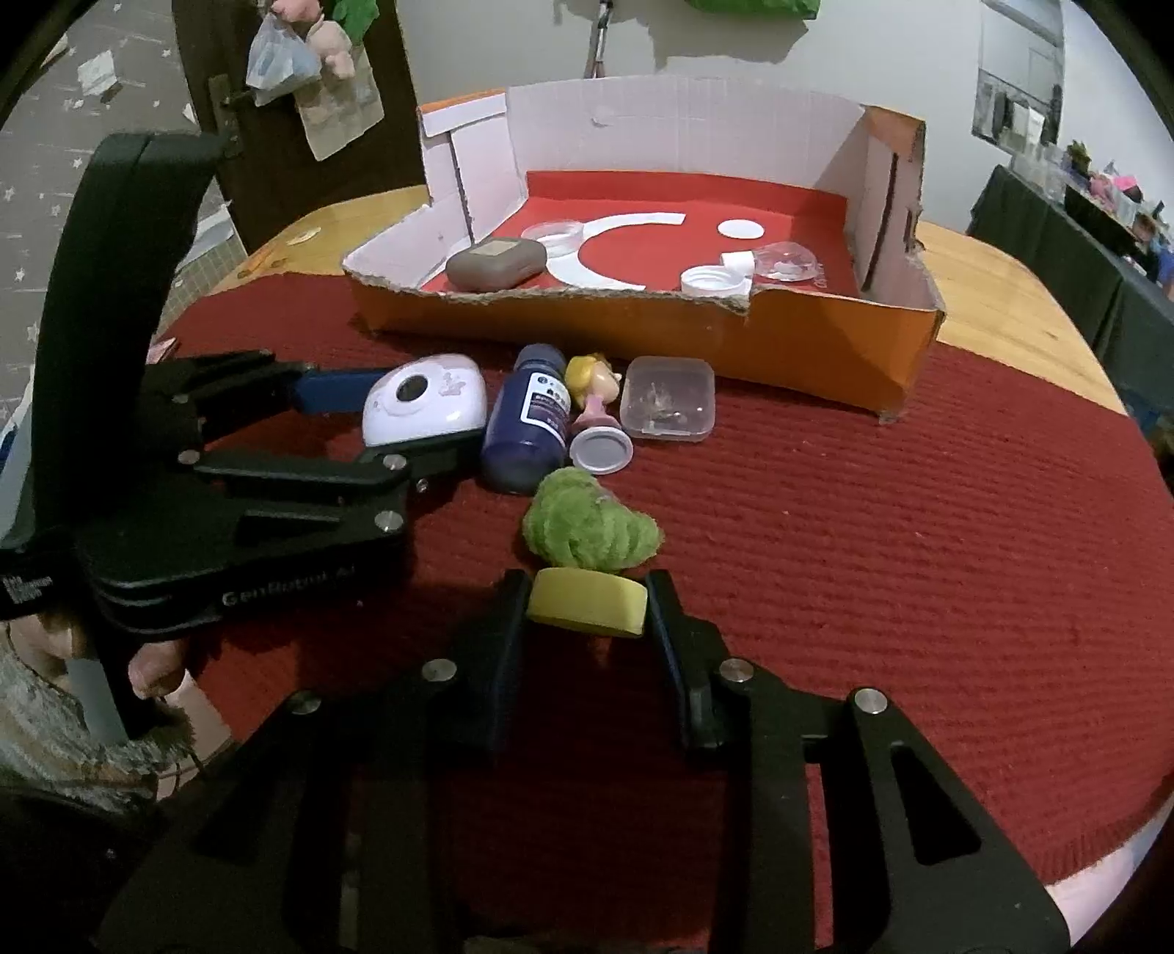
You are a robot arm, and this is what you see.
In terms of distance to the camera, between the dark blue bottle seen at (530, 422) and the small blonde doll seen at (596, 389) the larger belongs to the small blonde doll.
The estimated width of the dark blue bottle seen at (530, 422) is 1.0 inches.
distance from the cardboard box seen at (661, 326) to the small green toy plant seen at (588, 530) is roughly 3.1 inches
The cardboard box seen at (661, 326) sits 5.8 inches from the camera.
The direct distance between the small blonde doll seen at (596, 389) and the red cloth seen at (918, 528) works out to 5.0 inches.
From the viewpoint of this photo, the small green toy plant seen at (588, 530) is 4.4 inches away.
